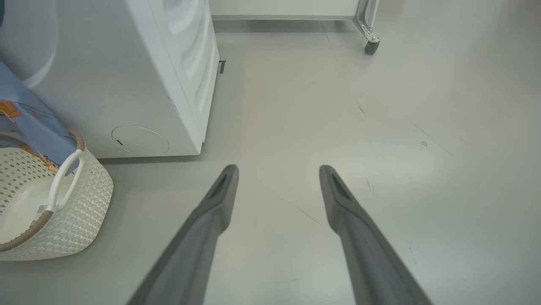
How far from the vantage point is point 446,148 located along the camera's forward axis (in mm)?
540

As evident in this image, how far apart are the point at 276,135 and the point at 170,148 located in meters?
0.263

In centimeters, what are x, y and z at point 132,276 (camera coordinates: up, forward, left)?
(-19.7, 36.6, 24.4)

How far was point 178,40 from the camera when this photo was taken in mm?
374

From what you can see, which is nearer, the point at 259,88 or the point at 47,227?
the point at 47,227

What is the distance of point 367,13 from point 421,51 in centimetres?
27.7

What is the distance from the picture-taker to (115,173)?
486mm

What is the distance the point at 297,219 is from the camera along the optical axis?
43.0 cm

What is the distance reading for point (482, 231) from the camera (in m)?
0.411

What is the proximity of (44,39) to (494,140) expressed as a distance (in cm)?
100.2

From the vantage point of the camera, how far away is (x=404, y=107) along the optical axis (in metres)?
0.635

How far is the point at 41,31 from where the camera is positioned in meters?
0.257

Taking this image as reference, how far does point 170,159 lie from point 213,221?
1.591 ft

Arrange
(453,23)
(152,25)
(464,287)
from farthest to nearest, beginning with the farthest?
(453,23)
(464,287)
(152,25)

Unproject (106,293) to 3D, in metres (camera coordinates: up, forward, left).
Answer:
(-0.221, 0.350, 0.282)

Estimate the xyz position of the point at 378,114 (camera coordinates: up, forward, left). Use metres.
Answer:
(0.159, 0.615, -0.333)

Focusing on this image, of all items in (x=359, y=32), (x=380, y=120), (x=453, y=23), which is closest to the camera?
(x=380, y=120)

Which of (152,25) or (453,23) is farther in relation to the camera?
(453,23)

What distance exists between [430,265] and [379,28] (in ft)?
3.346

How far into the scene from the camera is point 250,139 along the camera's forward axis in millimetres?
557

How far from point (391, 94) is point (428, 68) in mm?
264

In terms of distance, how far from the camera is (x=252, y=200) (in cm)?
45.4

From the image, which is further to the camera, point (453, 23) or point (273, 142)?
point (453, 23)
